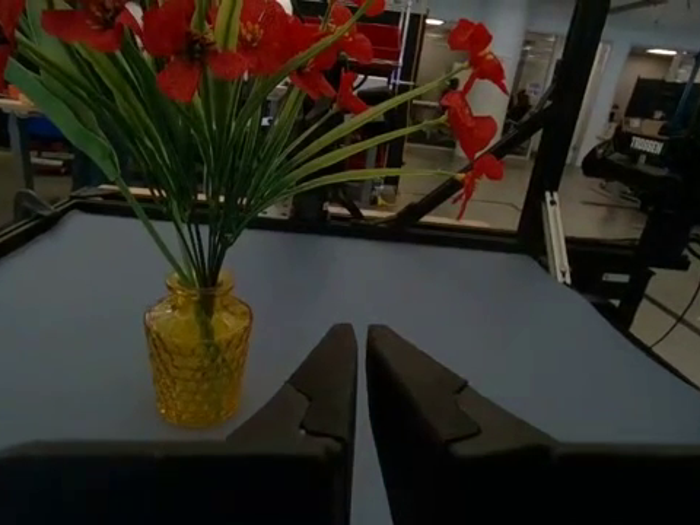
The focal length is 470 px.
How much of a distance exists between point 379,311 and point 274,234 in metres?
0.276

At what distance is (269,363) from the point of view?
412 millimetres

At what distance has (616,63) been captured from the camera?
15.980ft

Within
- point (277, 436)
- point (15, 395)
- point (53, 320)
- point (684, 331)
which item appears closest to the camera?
point (277, 436)

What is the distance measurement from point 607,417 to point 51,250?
0.635 metres

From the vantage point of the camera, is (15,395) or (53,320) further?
(53,320)

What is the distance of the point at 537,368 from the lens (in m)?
0.464

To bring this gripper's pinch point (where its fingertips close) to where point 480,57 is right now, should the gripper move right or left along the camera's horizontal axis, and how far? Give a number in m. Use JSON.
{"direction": "right", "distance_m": 0.049}

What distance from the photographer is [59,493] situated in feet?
0.112

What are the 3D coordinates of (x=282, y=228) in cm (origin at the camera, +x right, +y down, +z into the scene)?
(-11.1, -5.5, 76.1)

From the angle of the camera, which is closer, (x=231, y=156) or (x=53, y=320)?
(x=231, y=156)

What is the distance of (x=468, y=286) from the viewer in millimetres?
639

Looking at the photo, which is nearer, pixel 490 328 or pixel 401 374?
pixel 401 374

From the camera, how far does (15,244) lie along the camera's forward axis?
0.573 m

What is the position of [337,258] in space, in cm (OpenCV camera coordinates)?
(-1.9, -0.5, 67.2)

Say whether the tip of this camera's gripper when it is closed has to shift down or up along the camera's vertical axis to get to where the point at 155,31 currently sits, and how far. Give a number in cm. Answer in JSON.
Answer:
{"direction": "up", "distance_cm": 8.8}

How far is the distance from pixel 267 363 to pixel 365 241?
380 mm

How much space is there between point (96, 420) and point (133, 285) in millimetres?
227

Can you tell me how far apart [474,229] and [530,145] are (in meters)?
0.167

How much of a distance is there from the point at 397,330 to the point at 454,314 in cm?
8.8

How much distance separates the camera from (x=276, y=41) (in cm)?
16.5

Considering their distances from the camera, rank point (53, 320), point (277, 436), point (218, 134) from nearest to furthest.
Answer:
1. point (277, 436)
2. point (218, 134)
3. point (53, 320)

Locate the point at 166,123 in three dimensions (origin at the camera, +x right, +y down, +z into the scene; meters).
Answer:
(-0.081, -0.062, 0.204)

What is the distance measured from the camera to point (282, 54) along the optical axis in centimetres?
16.9

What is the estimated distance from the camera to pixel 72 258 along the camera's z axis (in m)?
0.560

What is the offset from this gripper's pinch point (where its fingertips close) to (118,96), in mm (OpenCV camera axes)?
(-98, -88, 78)

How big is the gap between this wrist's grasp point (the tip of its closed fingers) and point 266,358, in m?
0.328
